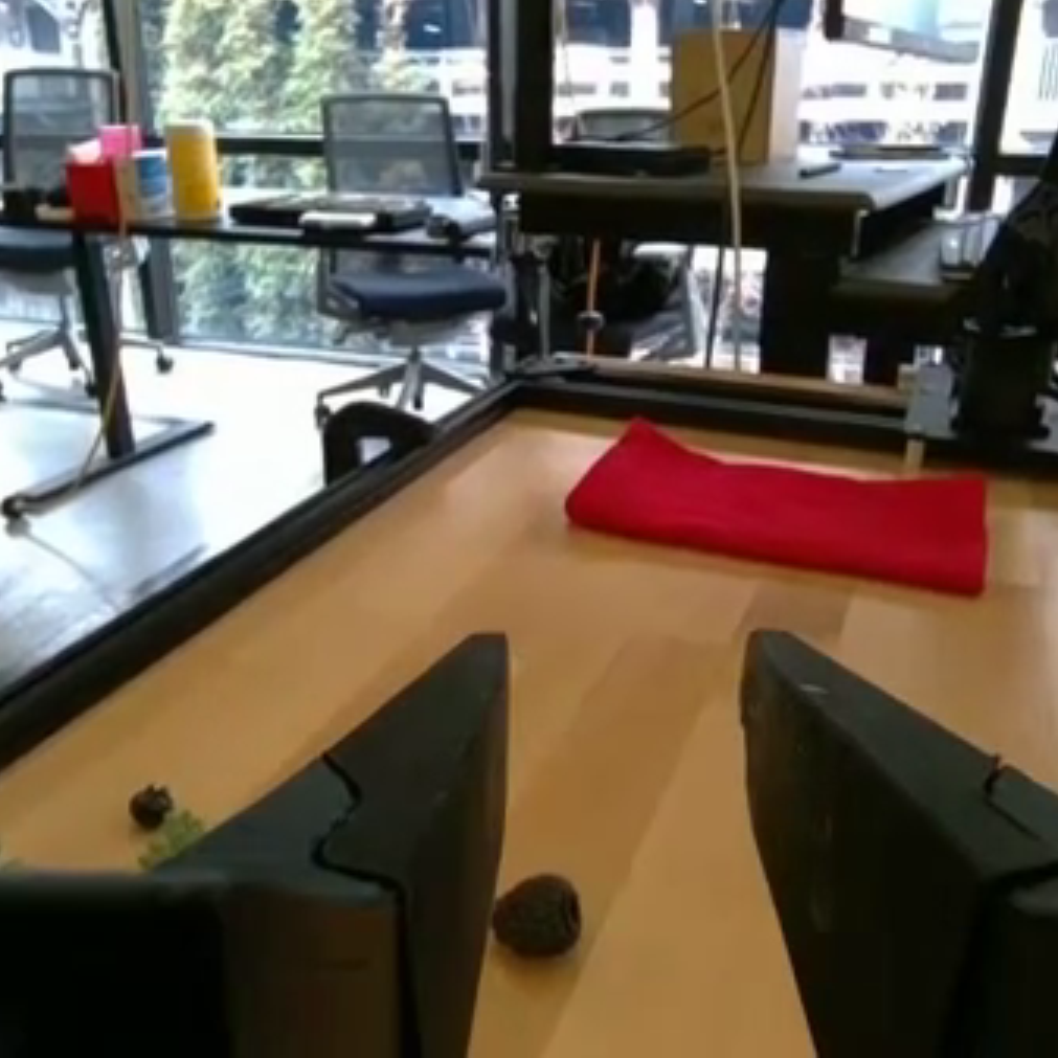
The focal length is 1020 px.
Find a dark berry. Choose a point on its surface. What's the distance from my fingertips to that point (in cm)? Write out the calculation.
Where the fingertips would meet: pixel (634, 679), depth ≈ 11.0 cm
Dark berry: pixel (535, 918), depth ≈ 31.7 cm
Forward = object depth − fingertip depth = 31.7 − 11.0 = 20.7 cm
Right of the fingertips ≈ -1.2 cm
Down from the fingertips ≈ 11.1 cm
Straight-line distance = √(forward² + right² + down²) = √(20.7² + (-1.2)² + 11.1²) = 23.5 cm
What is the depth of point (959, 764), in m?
0.074
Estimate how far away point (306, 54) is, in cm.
347.0
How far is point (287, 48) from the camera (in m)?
3.481
